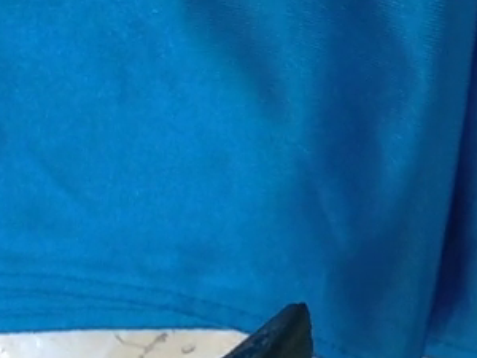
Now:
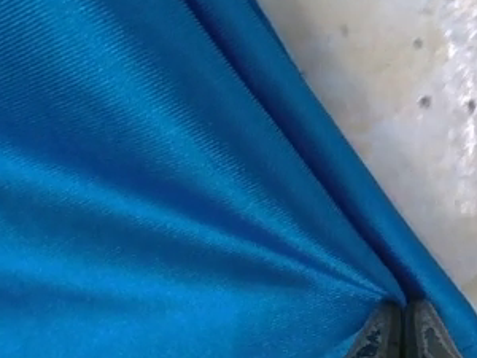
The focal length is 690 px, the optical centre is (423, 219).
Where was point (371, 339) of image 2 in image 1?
on the gripper
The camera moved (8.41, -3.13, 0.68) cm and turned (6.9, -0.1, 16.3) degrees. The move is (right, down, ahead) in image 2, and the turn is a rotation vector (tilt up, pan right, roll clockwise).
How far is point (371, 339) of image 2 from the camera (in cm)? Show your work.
Match in image 1: it moves with the camera, so can't triangulate
Depth ~ 11.7 cm
